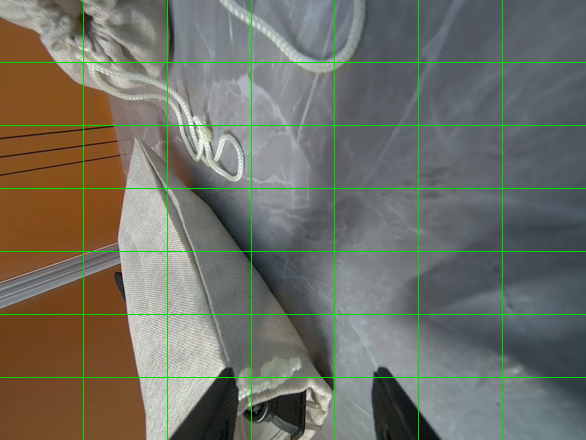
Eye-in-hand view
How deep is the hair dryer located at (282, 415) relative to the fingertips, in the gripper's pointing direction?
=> 3.8 centimetres
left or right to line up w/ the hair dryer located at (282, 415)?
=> Left
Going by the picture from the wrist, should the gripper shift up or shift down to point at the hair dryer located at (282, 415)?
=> Down
